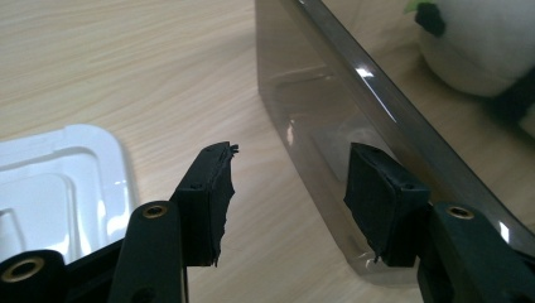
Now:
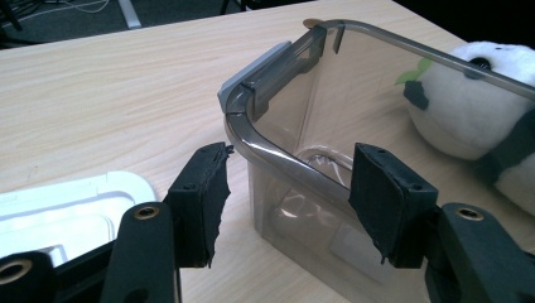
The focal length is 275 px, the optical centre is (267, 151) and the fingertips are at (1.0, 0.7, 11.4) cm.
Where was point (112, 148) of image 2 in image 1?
[74, 100]
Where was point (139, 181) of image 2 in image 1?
[104, 135]
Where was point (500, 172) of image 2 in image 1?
[530, 104]
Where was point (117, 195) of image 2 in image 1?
[78, 151]
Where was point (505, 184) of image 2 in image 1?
[531, 121]
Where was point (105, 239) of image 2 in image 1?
[64, 201]
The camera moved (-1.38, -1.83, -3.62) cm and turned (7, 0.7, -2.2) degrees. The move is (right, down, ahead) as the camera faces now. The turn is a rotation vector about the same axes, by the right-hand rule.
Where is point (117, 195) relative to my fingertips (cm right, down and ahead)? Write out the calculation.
Match in image 1: (78, 151)
Lens distortion: small
Corrected for the turn = (78, 151) rotated by (-7, -0.7, 2.2) degrees = (71, 177)
Disparity in x = 71 − 117 = -46 px
Pixels from centre = 71 − 267 = -196 px
Depth = (focal length × move right − pixels from centre × move ahead) ÷ disparity = (275 × (-1.38) − (-196) × (-3.62)) ÷ (-46) = (-379.5 − 709.52) ÷ (-46) = -1089.02 ÷ (-46) = 23.7 cm
Right of the camera = (x − centre x) × depth ÷ focal length = (117 − 267) × 23.7 ÷ 275 = -12.9 cm
Down from the camera = (y − centre y) × depth ÷ focal length = (195 − 151) × 23.7 ÷ 275 = 3.8 cm
Offset = (right, down, depth) − fingertips = (-12.9, 3.8, 23.7) − (1.0, 0.7, 11.4) = (-13.9, 3.1, 12.3) cm
Between the fingers? no
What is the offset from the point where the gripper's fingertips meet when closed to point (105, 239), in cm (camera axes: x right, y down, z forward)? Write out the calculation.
Match in image 1: (64, 201)
Lens distortion: small
Corrected for the turn = (64, 201) rotated by (-7, -0.7, 2.2) degrees = (50, 229)
Disparity in x = 50 − 105 = -55 px
Pixels from centre = 50 − 267 = -217 px
Depth = (focal length × move right − pixels from centre × move ahead) ÷ disparity = (275 × (-1.38) − (-217) × (-3.62)) ÷ (-55) = (-379.5 − 785.54) ÷ (-55) = -1165.04 ÷ (-55) = 21.2 cm
Right of the camera ≈ -12.7 cm
Down from the camera ≈ 6.8 cm
Offset = (right, down, depth) − fingertips = (-12.7, 6.8, 21.2) − (1.0, 0.7, 11.4) = (-13.7, 6.1, 9.8) cm
Between the fingers? no
